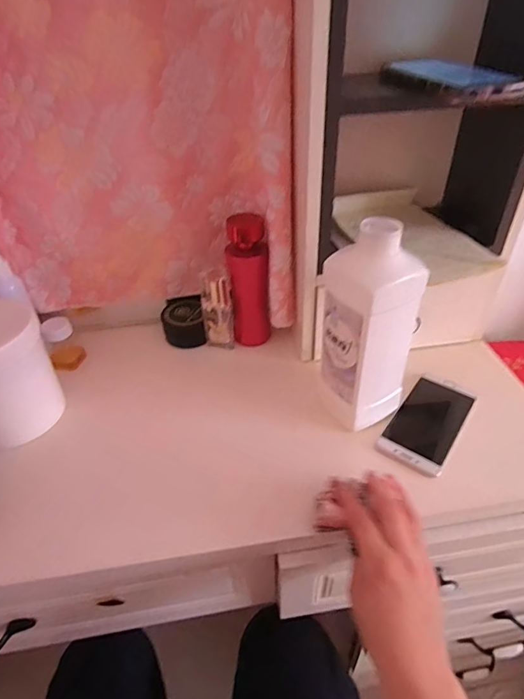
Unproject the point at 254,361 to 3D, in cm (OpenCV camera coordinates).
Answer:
(-0.9, 1.7, 60.2)

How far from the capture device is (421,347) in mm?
612

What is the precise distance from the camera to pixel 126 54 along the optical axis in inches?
17.30

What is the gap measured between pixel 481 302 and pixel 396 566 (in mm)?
377

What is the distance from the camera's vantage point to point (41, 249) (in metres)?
0.559

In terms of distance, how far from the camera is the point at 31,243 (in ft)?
1.808

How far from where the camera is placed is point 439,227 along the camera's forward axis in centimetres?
53.7

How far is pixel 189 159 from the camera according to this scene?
52.4 cm

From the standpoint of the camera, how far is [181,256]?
59.7cm

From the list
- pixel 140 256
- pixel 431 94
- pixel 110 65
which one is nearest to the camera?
pixel 431 94

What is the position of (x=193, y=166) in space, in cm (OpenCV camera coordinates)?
(-8.6, -23.3, 53.0)

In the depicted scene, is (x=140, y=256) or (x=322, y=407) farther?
(x=140, y=256)

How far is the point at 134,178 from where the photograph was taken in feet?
1.709

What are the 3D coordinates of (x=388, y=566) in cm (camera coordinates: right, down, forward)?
(10.2, 17.3, 34.5)

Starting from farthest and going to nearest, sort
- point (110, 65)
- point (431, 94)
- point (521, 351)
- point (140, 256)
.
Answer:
point (521, 351)
point (140, 256)
point (110, 65)
point (431, 94)

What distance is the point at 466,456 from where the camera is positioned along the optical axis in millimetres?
462

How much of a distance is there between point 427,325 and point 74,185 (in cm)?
50.2

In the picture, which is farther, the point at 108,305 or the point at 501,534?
the point at 108,305

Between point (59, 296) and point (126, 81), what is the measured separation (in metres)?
0.304

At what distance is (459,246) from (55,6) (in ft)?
1.625

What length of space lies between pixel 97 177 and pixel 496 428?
0.560 metres

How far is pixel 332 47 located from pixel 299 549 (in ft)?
1.526

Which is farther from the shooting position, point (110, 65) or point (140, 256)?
point (140, 256)
